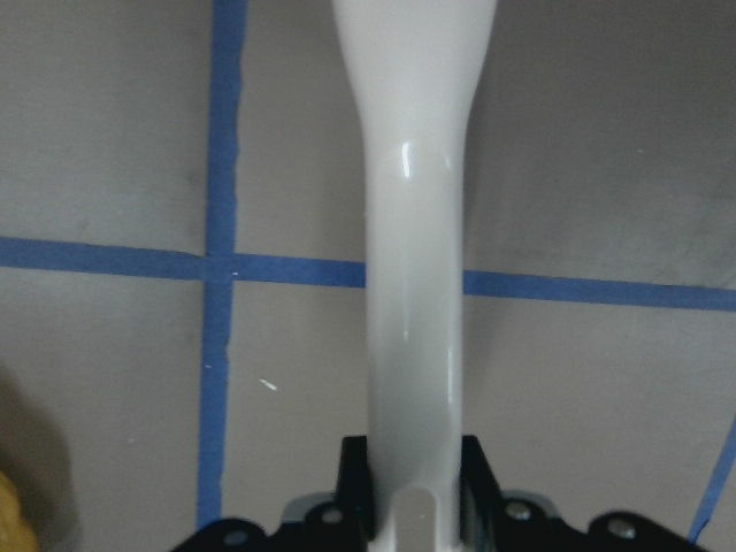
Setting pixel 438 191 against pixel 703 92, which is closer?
pixel 438 191

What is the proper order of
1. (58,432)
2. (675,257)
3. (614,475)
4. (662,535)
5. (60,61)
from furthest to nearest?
(614,475) > (675,257) > (58,432) > (60,61) > (662,535)

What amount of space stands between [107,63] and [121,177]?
3.3 cm

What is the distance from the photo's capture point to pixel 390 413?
125 millimetres

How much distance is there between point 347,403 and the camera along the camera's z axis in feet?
0.689

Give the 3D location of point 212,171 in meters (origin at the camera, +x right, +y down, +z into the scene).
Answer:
(-0.052, -0.032, 0.171)

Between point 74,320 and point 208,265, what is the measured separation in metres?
0.049

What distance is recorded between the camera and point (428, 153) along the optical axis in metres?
0.115

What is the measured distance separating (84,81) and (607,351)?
0.216 m

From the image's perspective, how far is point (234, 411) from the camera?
20.2 centimetres

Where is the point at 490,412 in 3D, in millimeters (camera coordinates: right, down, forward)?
(49, 59, 224)

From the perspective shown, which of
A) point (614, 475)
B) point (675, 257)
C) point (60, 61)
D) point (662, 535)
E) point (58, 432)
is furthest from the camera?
point (614, 475)

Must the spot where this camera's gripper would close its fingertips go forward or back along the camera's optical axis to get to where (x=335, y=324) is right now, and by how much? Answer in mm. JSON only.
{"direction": "forward", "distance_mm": 38}

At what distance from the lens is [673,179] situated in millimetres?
204

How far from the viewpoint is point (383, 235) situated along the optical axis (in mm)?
119

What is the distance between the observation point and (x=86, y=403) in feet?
0.622

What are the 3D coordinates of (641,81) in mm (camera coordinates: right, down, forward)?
(94, -68, 188)

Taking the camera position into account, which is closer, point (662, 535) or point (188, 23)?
point (662, 535)

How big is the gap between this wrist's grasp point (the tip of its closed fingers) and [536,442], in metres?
0.097

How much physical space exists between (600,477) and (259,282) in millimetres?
185

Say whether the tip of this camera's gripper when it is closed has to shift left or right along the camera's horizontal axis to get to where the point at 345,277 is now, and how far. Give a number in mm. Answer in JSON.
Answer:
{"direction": "left", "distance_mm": 21}

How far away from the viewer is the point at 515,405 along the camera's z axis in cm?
22.5

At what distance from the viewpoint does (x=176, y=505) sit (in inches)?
8.30

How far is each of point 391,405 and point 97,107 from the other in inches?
4.86

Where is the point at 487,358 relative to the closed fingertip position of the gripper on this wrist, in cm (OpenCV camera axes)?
(3.4, -2.5, 5.5)

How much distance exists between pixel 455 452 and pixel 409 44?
0.094 metres

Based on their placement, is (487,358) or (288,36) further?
(487,358)
